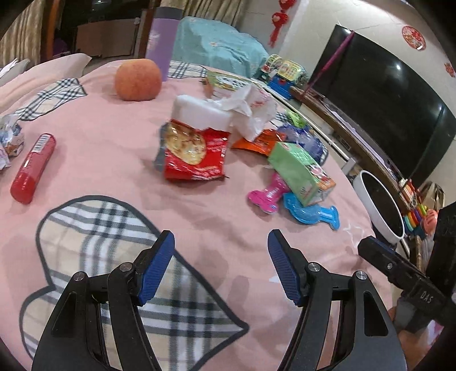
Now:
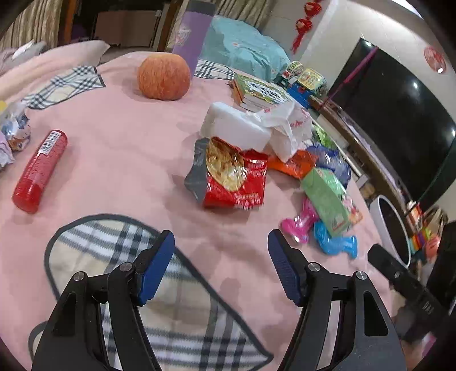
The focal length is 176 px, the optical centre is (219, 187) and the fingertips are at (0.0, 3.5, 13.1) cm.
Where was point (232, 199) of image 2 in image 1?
[191, 171]
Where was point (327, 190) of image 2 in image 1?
[293, 162]
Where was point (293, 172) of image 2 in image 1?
[260, 150]
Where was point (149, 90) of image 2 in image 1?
[125, 93]
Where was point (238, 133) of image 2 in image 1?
[201, 119]
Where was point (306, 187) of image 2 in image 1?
[273, 161]
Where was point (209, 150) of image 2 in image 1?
[168, 132]
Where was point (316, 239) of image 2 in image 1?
[287, 209]
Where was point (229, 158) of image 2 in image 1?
[189, 137]
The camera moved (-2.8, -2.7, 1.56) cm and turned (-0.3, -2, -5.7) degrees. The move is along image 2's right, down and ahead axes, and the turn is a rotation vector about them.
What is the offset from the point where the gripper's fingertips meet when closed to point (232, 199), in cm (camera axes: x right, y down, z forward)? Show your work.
Same point in image 1: (191, 171)
Lens distortion: small
Without the rotation = (191, 171) rotated by (0.3, 2, 5.7) degrees = (199, 168)
Parallax in x = 199 − 232 = -33 px
Pixels from centre = 199 − 219 = -20 px
Depth = (focal length × move right − pixels from centre × move ahead) ÷ parallax = (176 × (-2.8) − (-20) × 1.56) ÷ (-33) = (-492.8 − (-31.2)) ÷ (-33) = -461.6 ÷ (-33) = 14.0 cm
Right of the camera = (x − centre x) × depth ÷ focal length = (232 − 219) × 14.0 ÷ 176 = 1.0 cm
Down from the camera = (y − centre y) × depth ÷ focal length = (199 − 187) × 14.0 ÷ 176 = 1.0 cm
From the fingertips = (right, down, depth) − fingertips = (1.0, 1.0, 14.0) − (0.0, 3.5, 13.1) = (1.0, -2.5, 0.9) cm
Is that point where the fingertips would close? no
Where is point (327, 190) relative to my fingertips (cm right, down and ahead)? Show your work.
Same point in image 1: (293, 162)
Lens distortion: too large to triangulate
Estimated depth ≈ 17.8 cm
Right of the camera ≈ 12.6 cm
Down from the camera ≈ 0.4 cm
From the fingertips = (right, down, depth) − fingertips = (12.6, 0.4, 17.8) − (0.0, 3.5, 13.1) = (12.6, -3.1, 4.7) cm
Is that point where the fingertips would close? no
